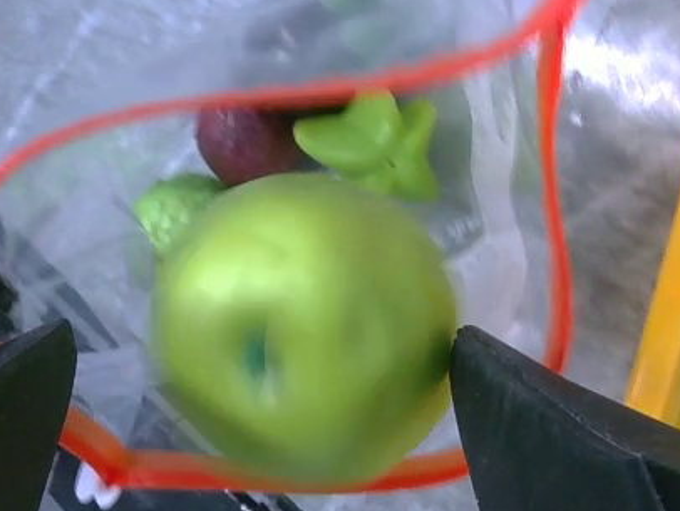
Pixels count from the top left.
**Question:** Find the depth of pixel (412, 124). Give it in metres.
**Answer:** 0.250 m

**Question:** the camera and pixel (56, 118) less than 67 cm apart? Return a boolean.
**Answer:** true

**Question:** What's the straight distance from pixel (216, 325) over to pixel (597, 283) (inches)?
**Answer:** 8.2 in

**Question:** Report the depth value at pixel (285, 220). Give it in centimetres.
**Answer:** 13.8 cm

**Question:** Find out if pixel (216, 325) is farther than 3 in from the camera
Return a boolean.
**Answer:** true

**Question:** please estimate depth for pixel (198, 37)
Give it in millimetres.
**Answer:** 394 mm

